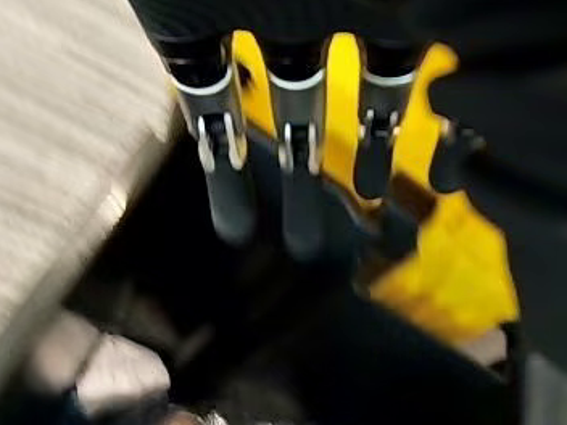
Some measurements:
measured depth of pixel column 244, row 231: 17.3 cm.
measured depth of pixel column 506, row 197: 6.5 cm.
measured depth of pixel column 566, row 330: 7.1 cm.
